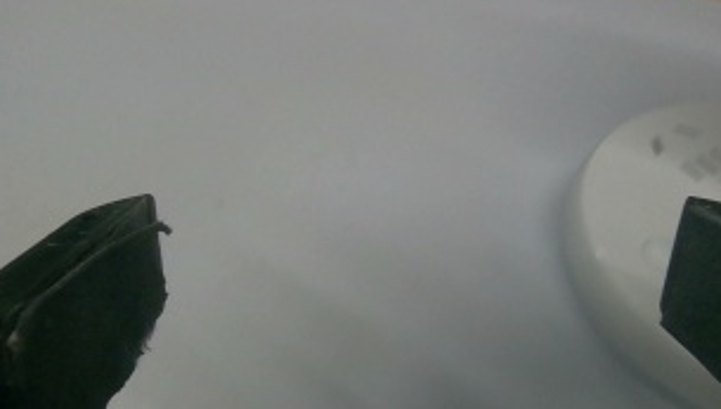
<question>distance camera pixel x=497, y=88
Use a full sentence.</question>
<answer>The camera is separated from pixel x=497, y=88 by 10.0 in.</answer>
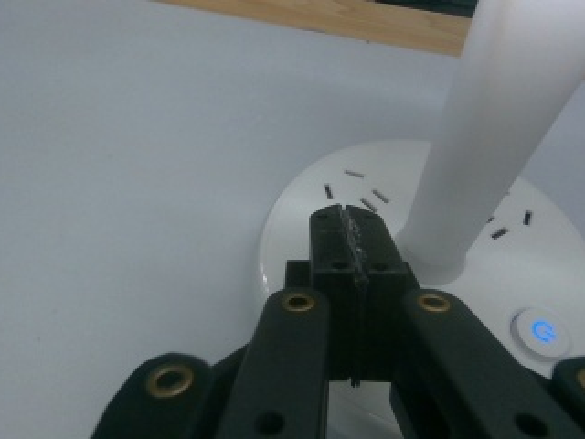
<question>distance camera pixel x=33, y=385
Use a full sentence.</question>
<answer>The camera is separated from pixel x=33, y=385 by 5.5 in.</answer>
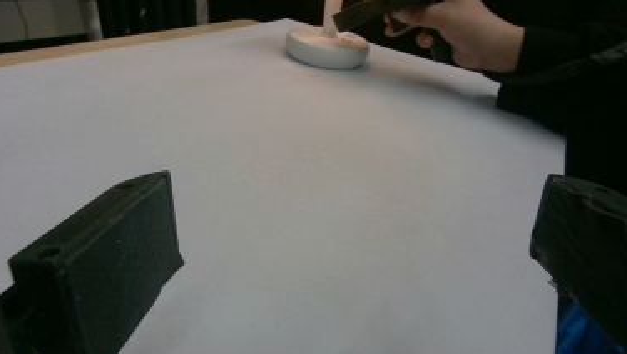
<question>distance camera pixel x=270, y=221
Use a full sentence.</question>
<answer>The camera is separated from pixel x=270, y=221 by 9.0 in.</answer>
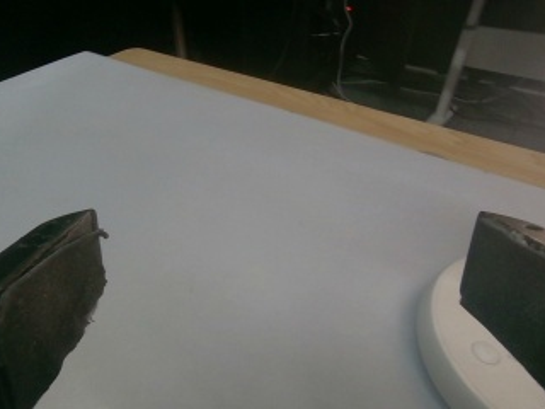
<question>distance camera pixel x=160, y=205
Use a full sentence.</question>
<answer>The camera is separated from pixel x=160, y=205 by 12.0 in.</answer>
